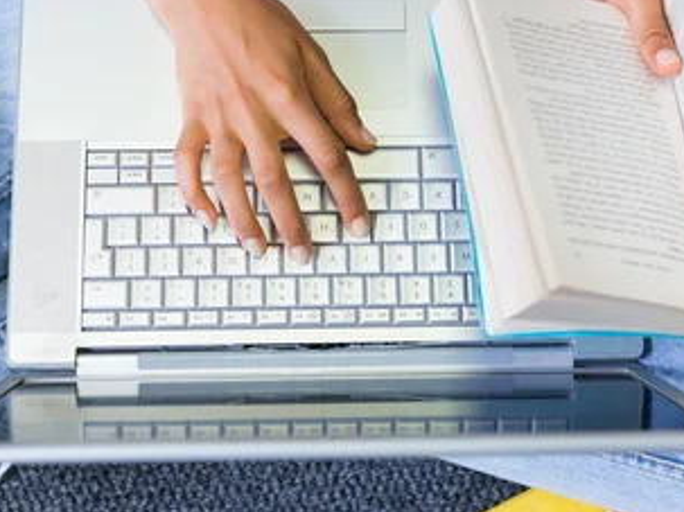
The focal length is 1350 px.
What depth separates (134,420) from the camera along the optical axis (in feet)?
2.37

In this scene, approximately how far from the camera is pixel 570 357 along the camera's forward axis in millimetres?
789

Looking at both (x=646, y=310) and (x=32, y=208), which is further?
(x=32, y=208)

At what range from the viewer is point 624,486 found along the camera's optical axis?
2.99ft

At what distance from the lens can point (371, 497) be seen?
120cm

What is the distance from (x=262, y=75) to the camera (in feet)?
2.69

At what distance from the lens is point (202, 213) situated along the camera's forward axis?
0.80 metres

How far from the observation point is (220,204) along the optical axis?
0.82 meters

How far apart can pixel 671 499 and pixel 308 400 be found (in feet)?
1.01

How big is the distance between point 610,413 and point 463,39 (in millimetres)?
216

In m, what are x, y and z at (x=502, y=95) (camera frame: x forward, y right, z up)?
(0.70, 0.08, 0.08)

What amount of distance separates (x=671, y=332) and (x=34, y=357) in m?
0.36

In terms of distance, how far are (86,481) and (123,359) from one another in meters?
0.45

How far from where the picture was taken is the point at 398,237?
81 cm

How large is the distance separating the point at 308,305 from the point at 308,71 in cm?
15

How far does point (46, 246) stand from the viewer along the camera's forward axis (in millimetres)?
797

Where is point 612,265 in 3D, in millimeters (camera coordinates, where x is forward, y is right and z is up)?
(671, 135, -4)

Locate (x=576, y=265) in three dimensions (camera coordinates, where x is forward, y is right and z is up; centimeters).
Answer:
(66, 12, 0)

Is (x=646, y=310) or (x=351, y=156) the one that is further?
(x=351, y=156)

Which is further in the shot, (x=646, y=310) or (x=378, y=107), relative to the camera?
(x=378, y=107)

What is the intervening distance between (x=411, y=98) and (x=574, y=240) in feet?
0.65
